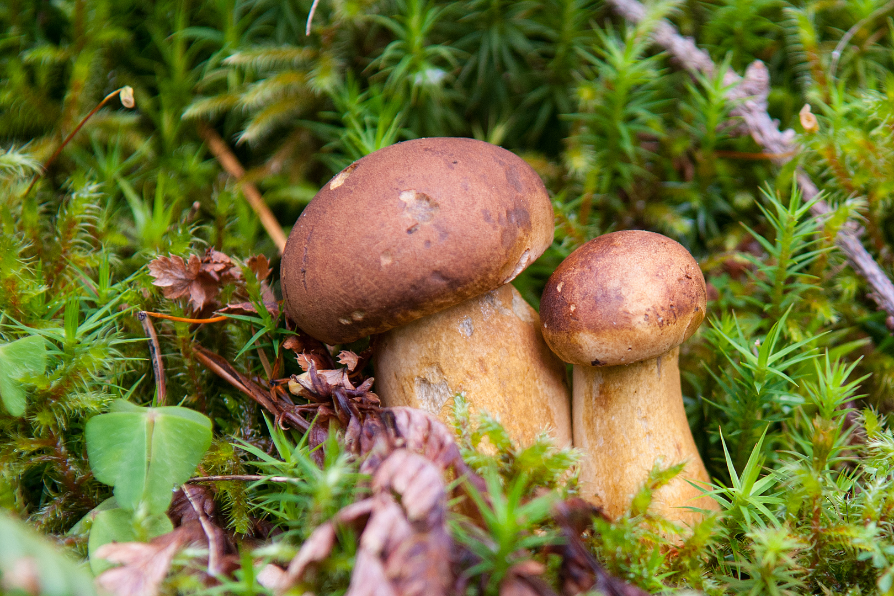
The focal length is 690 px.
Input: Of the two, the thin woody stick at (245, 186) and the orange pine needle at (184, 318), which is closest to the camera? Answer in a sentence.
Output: I'd say the orange pine needle.
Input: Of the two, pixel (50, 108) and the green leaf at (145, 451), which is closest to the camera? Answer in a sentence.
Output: I'd say the green leaf at (145, 451).
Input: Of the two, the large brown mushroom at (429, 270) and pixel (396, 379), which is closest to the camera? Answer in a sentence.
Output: I'd say the large brown mushroom at (429, 270).
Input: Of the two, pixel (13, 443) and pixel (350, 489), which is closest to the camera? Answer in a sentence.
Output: I'd say pixel (350, 489).
